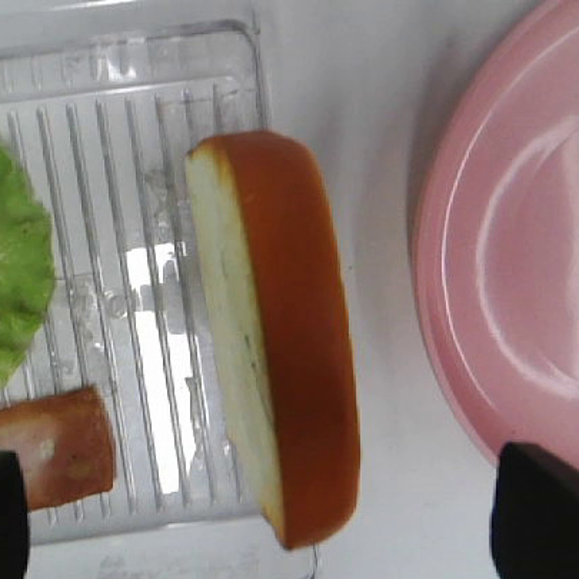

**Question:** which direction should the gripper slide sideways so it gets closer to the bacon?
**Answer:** Left.

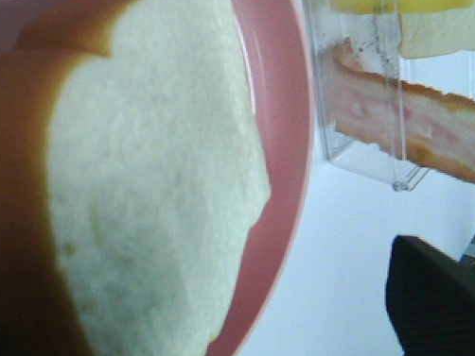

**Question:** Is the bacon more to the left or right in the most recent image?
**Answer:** Right.

